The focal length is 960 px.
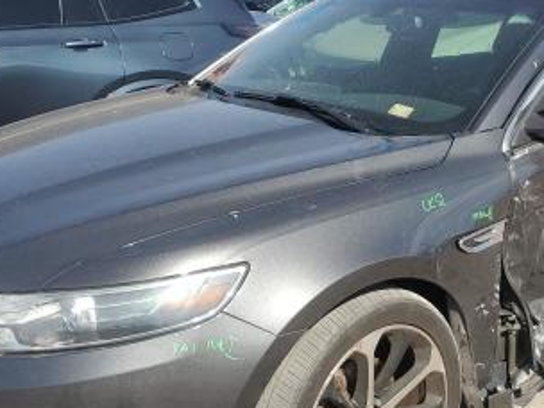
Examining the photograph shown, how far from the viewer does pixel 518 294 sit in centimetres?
311

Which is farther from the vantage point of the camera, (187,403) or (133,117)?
(133,117)

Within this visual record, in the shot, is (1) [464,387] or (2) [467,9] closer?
(1) [464,387]

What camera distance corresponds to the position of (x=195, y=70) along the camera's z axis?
6318 millimetres

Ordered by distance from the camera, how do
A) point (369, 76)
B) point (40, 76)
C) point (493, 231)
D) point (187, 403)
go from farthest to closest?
point (40, 76)
point (369, 76)
point (493, 231)
point (187, 403)

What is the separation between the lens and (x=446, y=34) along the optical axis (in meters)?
3.54

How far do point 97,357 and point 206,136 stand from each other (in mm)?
1023

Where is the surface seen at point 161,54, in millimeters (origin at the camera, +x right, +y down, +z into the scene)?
(-690, -947, 6281)

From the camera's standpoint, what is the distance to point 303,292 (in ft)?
8.19

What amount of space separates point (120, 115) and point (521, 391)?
1752mm

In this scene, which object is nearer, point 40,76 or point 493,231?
point 493,231

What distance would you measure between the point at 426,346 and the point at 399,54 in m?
1.21

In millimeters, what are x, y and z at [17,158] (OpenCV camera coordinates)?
(-809, -144, 3198)

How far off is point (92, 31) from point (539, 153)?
372cm

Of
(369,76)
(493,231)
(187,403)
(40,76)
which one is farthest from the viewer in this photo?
(40,76)

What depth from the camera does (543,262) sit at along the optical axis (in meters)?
3.18

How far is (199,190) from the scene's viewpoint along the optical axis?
270cm

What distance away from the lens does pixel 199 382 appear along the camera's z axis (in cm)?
239

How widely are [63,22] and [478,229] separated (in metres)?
3.90

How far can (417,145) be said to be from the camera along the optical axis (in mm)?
2965

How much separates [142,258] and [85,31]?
3987mm

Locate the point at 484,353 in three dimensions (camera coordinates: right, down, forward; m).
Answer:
(0.68, 0.48, 3.04)

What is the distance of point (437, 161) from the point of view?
2.92 m
